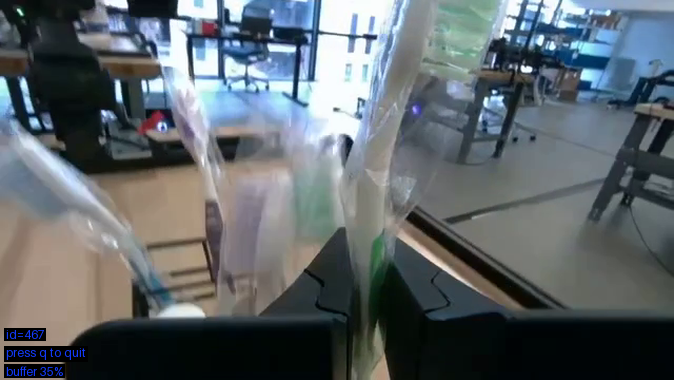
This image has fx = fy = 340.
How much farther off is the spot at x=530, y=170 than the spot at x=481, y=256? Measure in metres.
2.8 metres

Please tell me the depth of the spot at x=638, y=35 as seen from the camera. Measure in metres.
4.0 metres

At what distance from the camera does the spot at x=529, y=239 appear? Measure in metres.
2.0 metres

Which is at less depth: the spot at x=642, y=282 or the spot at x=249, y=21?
the spot at x=642, y=282

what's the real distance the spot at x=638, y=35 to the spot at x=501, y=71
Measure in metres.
2.5 metres

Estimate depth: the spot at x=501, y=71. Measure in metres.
2.9 metres

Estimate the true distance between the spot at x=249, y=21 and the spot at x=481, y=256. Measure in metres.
4.3 metres

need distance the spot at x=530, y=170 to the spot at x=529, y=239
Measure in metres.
1.3 metres

